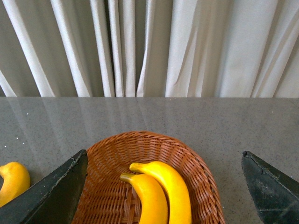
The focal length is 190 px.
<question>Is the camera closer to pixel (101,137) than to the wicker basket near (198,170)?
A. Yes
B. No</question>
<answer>B</answer>
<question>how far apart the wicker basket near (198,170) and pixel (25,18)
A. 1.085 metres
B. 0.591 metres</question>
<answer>B</answer>
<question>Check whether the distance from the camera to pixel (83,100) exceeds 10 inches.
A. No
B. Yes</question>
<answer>B</answer>
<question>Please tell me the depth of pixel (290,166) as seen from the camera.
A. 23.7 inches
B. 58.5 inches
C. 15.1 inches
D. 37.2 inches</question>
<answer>C</answer>
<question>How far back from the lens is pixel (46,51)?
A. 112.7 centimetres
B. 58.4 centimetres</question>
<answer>B</answer>
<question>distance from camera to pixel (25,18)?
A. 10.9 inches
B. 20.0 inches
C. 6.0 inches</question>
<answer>B</answer>
